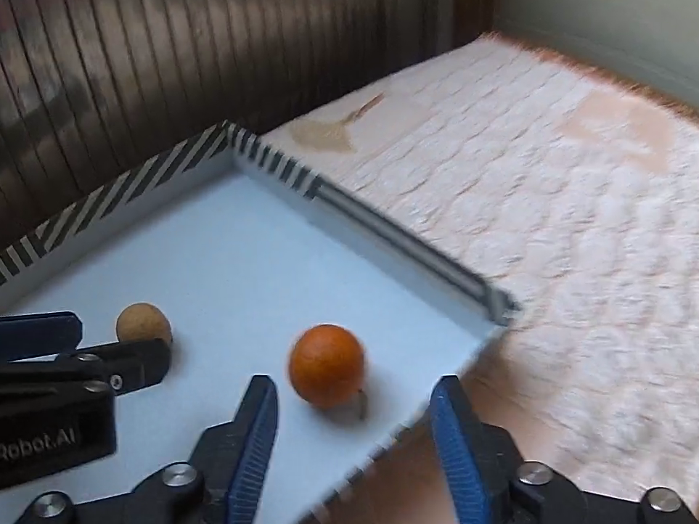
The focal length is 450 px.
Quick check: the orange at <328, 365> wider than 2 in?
No
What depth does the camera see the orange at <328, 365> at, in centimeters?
16.3 cm from the camera.
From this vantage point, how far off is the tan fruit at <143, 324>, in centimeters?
Estimated at 18.6 cm.
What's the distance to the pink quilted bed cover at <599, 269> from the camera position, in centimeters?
I'd say 22.7 cm.
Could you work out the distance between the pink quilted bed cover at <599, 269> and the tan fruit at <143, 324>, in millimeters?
Close to 241 mm.
